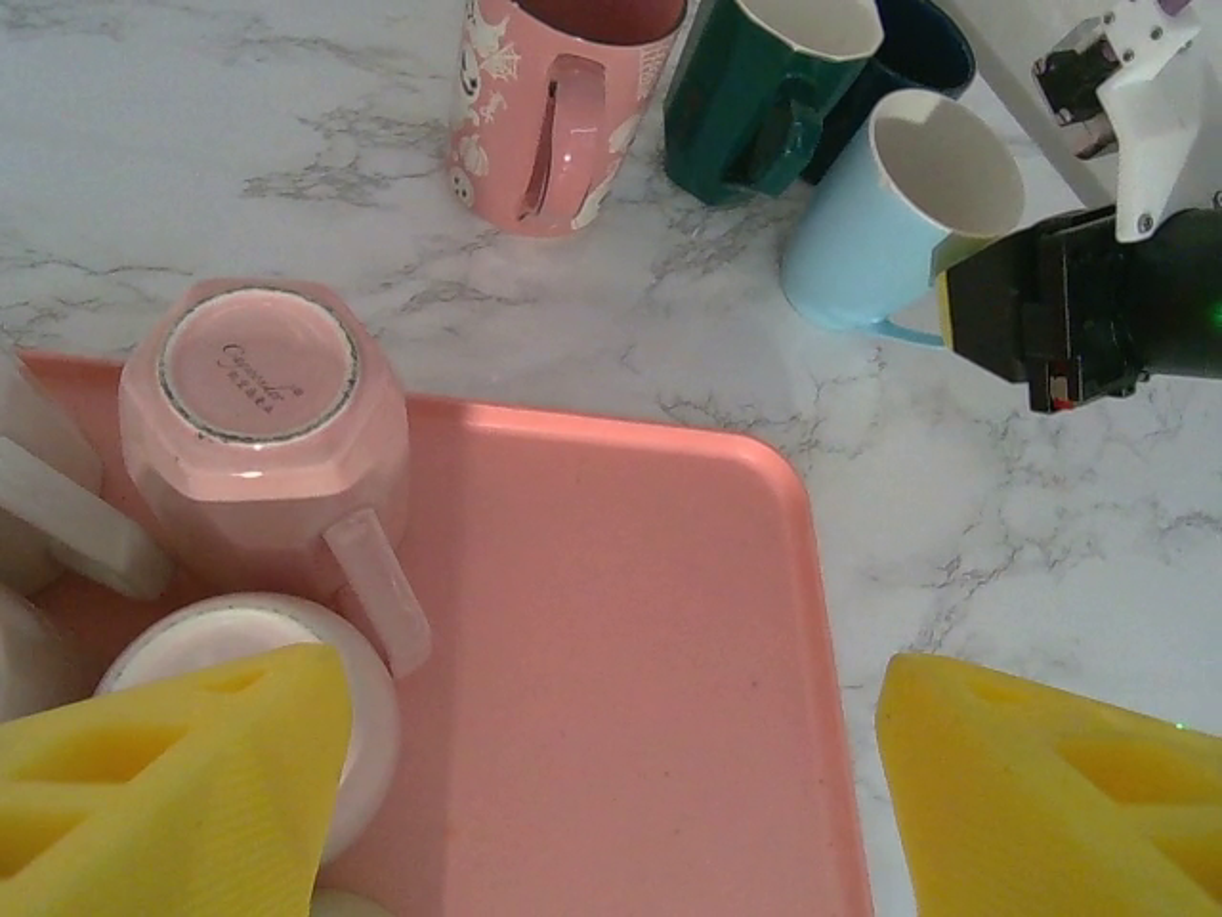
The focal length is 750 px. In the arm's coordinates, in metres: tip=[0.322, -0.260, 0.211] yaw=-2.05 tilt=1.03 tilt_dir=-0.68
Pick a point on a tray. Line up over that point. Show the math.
Tray: pixel (631, 574)
Going straight down, the gripper lands at: (443, 783)
Offset right in the picture ≈ 0.069 m
Offset up in the picture ≈ 0.084 m
Picture right, in the arm's axes = (cos(yaw), sin(yaw)) = (cos(-2.05), sin(-2.05)) = (-0.461, -0.887)
Picture up, in the arm's axes = (-sin(yaw), cos(yaw)) = (0.887, -0.461)
Move = offset right × picture right + offset up × picture up = 0.069 × (-0.461, -0.887) + 0.084 × (0.887, -0.461) = (0.043, -0.100) m
Goal = tip + move = (0.322, -0.260) + (0.043, -0.100) = (0.365, -0.360) m
Length of the move = √(0.043² + (-0.100)²) = 0.109 m
Lined up before moving (within 0.02 m)? 0.109 ≥ 0.02, so no
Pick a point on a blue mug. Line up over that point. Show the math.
Blue mug: pixel (898, 211)
Going straight down, the gripper lands at: (443, 783)
Offset right in the picture ≈ 0.165 m
Offset up in the picture ≈ 0.236 m
Picture right, in the arm's axes = (cos(yaw), sin(yaw)) = (cos(-2.05), sin(-2.05)) = (-0.461, -0.887)
Picture up, in the arm's axes = (-sin(yaw), cos(yaw)) = (0.887, -0.461)
Move = offset right × picture right + offset up × picture up = 0.165 × (-0.461, -0.887) + 0.236 × (0.887, -0.461) = (0.133, -0.255) m
Goal = tip + move = (0.322, -0.260) + (0.133, -0.255) = (0.455, -0.515) m
Length of the move = √(0.133² + (-0.255)²) = 0.288 m
Lined up before moving (within 0.02 m)? 0.288 ≥ 0.02, so no
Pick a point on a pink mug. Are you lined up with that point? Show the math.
Pink mug: pixel (554, 96)
Going straight down, the gripper lands at: (443, 783)
Offset right in the picture ≈ 0.005 m
Offset up in the picture ≈ 0.242 m
Picture right, in the arm's axes = (cos(yaw), sin(yaw)) = (cos(-2.05), sin(-2.05)) = (-0.461, -0.887)
Picture up, in the arm's axes = (-sin(yaw), cos(yaw)) = (0.887, -0.461)
Move = offset right × picture right + offset up × picture up = 0.005 × (-0.461, -0.887) + 0.242 × (0.887, -0.461) = (0.212, -0.116) m
Goal = tip + move = (0.322, -0.260) + (0.212, -0.116) = (0.534, -0.376) m
Length of the move = √(0.212² + (-0.116)²) = 0.242 m
Lined up (within 0.02 m)? 0.242 ≥ 0.02, so no
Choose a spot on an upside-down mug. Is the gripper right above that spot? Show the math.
Upside-down mug: pixel (258, 411)
Going straight down, the gripper lands at: (443, 783)
Offset right in the picture ≈ -0.066 m
Offset up in the picture ≈ 0.076 m
Picture right, in the arm's axes = (cos(yaw), sin(yaw)) = (cos(-2.05), sin(-2.05)) = (-0.461, -0.887)
Picture up, in the arm's axes = (-sin(yaw), cos(yaw)) = (0.887, -0.461)
Move = offset right × picture right + offset up × picture up = -0.066 × (-0.461, -0.887) + 0.076 × (0.887, -0.461) = (0.098, 0.024) m
Goal = tip + move = (0.322, -0.260) + (0.098, 0.024) = (0.420, -0.236) m
Length of the move = √(0.098² + 0.024²) = 0.101 m
Lined up (within 0.02 m)? 0.101 ≥ 0.02, so no
